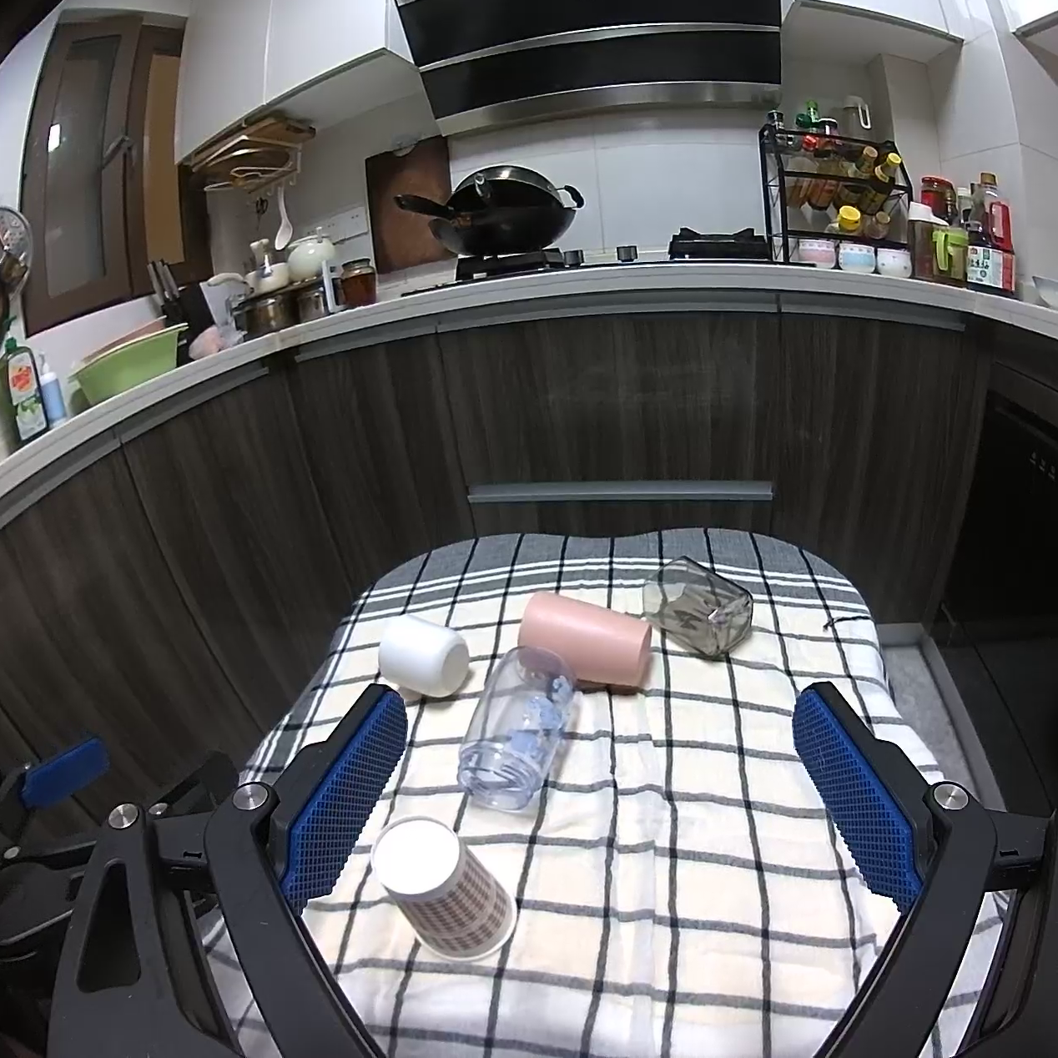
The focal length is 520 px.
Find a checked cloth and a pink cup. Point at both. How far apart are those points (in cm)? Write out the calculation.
Checked cloth: pixel (696, 909), depth: about 26.4 cm
Pink cup: pixel (598, 642), depth: about 42.6 cm
Offset across the image: about 16.3 cm
Depth offset = 42.6 - 26.4 = 16.2 cm
Total distance = sqrt(offset across the image^2 + depth offset^2) = sqrt(16.3^2 + 16.2^2) = 23.0 cm
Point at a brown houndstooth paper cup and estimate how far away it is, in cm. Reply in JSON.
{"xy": [431, 875], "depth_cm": 21.1}
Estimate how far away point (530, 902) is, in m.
0.276
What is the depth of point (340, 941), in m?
0.236
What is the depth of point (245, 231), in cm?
112.2
